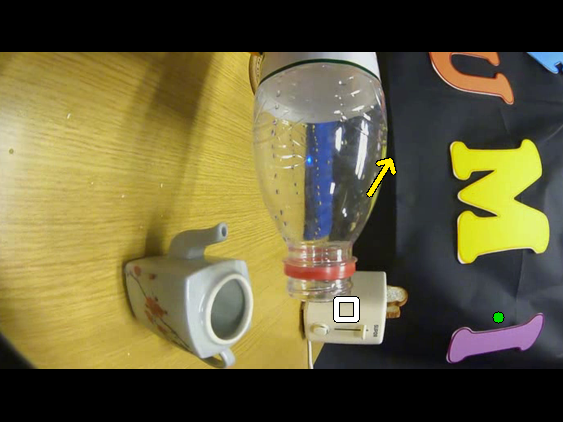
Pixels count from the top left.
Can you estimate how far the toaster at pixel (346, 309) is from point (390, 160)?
Around 39.4 centimeters.
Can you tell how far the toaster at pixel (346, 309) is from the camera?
The depth is 48.6 centimeters.
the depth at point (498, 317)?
Depth: 47.9 centimeters.
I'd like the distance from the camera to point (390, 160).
55.4 centimeters from the camera.
